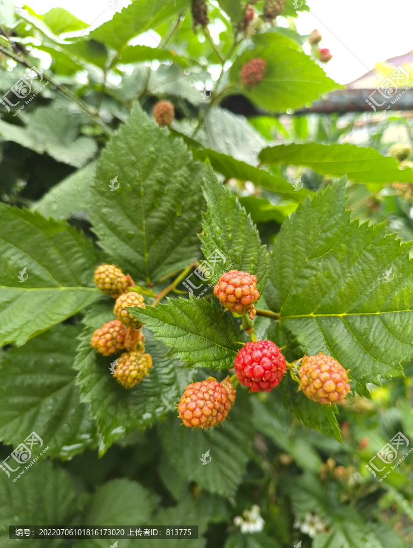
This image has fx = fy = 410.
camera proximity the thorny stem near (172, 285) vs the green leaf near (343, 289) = green leaf
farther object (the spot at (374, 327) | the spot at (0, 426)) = spot at (0, 426)
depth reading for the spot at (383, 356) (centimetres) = 11.2
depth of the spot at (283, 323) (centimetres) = 12.9
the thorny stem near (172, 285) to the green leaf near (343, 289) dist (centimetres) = 5.5
